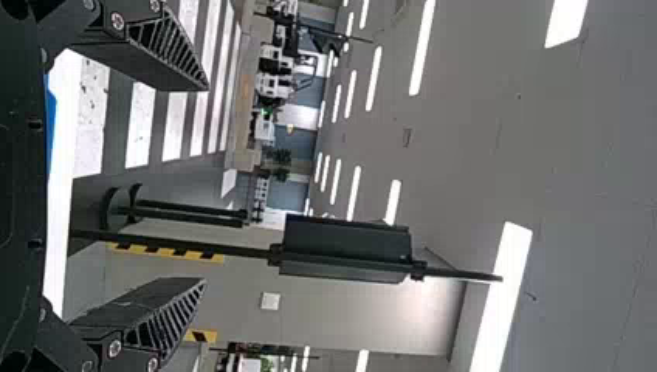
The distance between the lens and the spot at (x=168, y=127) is 10 ft.
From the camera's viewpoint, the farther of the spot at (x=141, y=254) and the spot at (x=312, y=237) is the spot at (x=141, y=254).
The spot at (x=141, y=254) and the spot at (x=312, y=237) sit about 4 ft from each other.
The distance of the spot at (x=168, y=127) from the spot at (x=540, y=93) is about 10 ft.
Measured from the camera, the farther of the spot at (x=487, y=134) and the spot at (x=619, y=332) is the spot at (x=487, y=134).
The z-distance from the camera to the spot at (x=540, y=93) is 7 ft.
